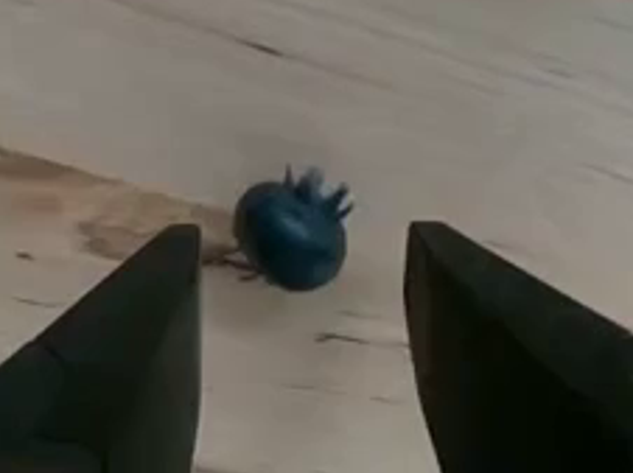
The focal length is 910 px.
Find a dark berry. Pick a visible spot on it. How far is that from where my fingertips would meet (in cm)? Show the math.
Where the fingertips would meet: pixel (318, 261), depth ≈ 10.9 cm
Dark berry: pixel (289, 216), depth ≈ 11.3 cm
Ahead = object depth - fingertip depth = 11.3 - 10.9 = 0.4 cm
Right of the fingertips ≈ -0.3 cm
Down from the fingertips ≈ -0.5 cm
Straight-line distance = sqrt(ahead^2 + right^2 + down^2) = sqrt(0.4^2 + (-0.3)^2 + (-0.5)^2) = 0.7 cm
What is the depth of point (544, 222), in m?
0.121
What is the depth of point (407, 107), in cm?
11.6
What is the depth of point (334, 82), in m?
0.115
